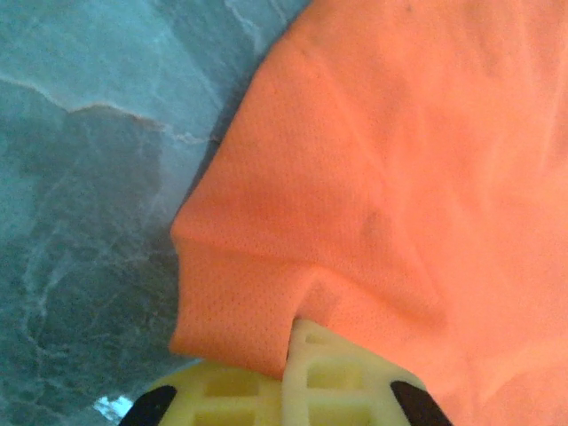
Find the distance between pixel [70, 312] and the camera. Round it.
8 cm
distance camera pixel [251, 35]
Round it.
9 cm
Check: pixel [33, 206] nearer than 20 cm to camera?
yes
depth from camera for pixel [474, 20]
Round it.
12 cm
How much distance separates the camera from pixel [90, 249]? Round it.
8 cm
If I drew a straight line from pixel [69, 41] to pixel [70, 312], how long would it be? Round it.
6 cm
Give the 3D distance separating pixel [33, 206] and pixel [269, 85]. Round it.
6 cm
